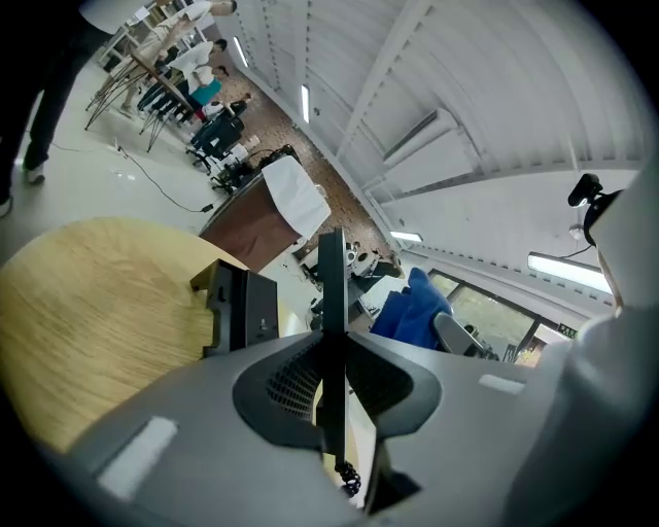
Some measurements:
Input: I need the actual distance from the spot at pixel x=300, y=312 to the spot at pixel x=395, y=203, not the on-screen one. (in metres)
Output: About 3.31 m.
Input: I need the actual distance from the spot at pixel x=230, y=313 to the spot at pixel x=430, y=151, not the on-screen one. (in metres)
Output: About 2.34 m.
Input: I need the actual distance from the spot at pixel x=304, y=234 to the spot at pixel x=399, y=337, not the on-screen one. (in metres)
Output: About 0.82 m.
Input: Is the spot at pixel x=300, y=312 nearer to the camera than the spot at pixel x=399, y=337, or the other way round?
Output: The spot at pixel x=399, y=337.
